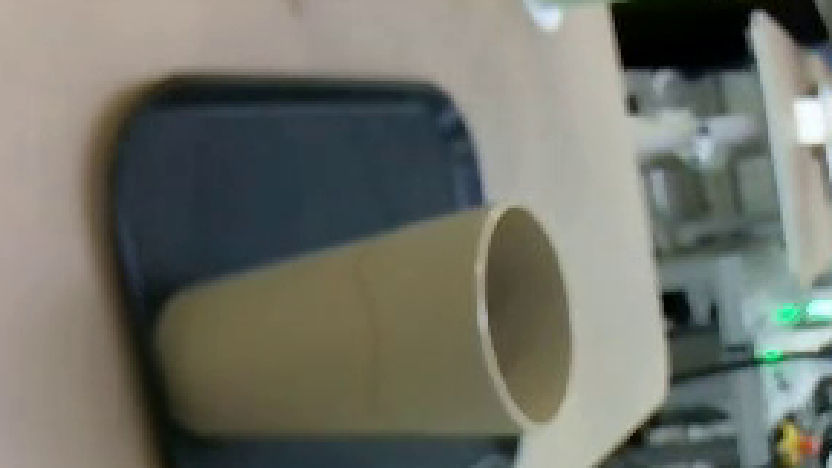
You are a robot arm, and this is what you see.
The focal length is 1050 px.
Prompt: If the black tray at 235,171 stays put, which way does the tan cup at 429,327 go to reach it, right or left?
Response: Left

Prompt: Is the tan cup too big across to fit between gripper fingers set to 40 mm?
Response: Yep

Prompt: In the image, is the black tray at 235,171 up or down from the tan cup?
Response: Up

